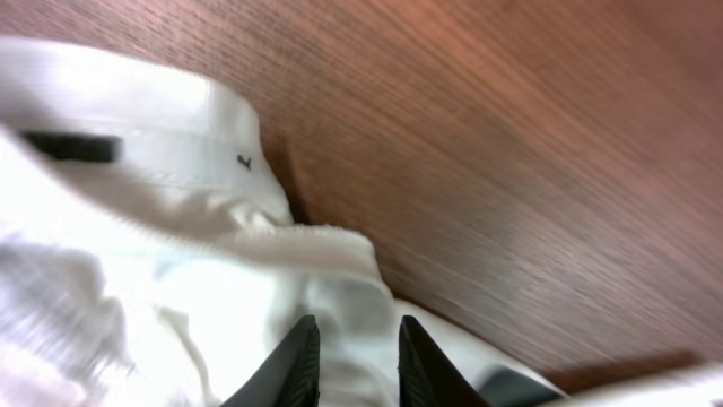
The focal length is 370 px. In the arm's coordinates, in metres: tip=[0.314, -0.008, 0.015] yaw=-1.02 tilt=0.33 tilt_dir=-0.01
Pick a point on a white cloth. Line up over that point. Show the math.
White cloth: at (164, 273)
Spot straight below the gripper: (347, 300)
Offset right in the picture ≈ -0.052 m
Offset up in the picture ≈ 0.012 m
Picture right, in the arm's axes = (cos(yaw), sin(yaw)) = (cos(-1.02), sin(-1.02)) = (0.523, -0.852)
Picture up, in the arm's axes = (-sin(yaw), cos(yaw)) = (0.852, 0.523)
Move = offset right × picture right + offset up × picture up = -0.052 × (0.523, -0.852) + 0.012 × (0.852, 0.523) = (-0.017, 0.051) m
Goal = tip + move = (0.314, -0.008) + (-0.017, 0.051) = (0.297, 0.043) m
Distance to move = √((-0.017)² + 0.051²) = 0.054 m
Lined up before moving (within 0.02 m)? 0.054 ≥ 0.02, so no
